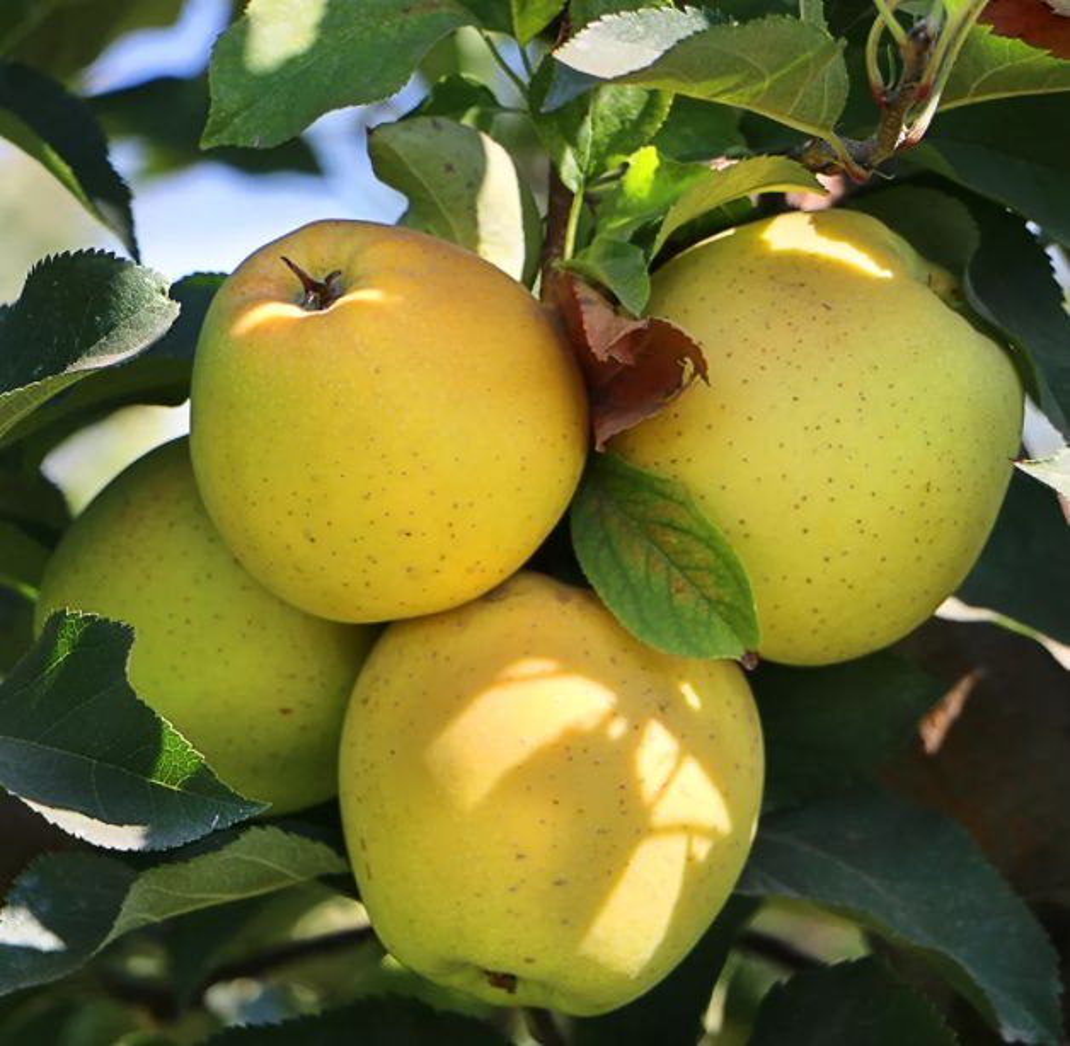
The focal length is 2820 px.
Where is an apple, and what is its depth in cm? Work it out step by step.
Pixel: (835, 428)
Edge pixels: (777, 217), (890, 639)
Size in the image = √((890 − 777)² + (639 − 217)²) = 437 px
Real size ≈ 7.6 cm
Distance from the camera = focal length × real size / size in the image = 2820 × 7.6 / 437 = 49.0 cm
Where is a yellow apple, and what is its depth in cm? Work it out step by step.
Pixel: (544, 798)
Edge pixels: (370, 658), (707, 924)
Size in the image = √((707 − 370)² + (924 − 658)²) = 429 px
Real size ≈ 7.2 cm
Distance from the camera = focal length × real size / size in the image = 2820 × 7.2 / 429 = 47.3 cm
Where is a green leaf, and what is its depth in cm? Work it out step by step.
Pixel: (723, 63)
Edge pixels: (566, 43), (845, 84)
Size in the image = √((845 − 566)² + (84 − 43)²) = 282 px
Real size ≈ 4.6 cm
Distance from the camera = focal length × real size / size in the image = 2820 × 4.6 / 282 = 46.0 cm
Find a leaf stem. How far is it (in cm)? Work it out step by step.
Pixel: (505, 63)
Edge pixels: (481, 29), (527, 96)
Size in the image = √((527 − 481)² + (96 − 29)²) = 81 px
Real size ≈ 1.5 cm
Distance from the camera = focal length × real size / size in the image = 2820 × 1.5 / 81 = 52.2 cm
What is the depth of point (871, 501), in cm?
48.3
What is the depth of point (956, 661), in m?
0.628
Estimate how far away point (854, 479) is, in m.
0.482
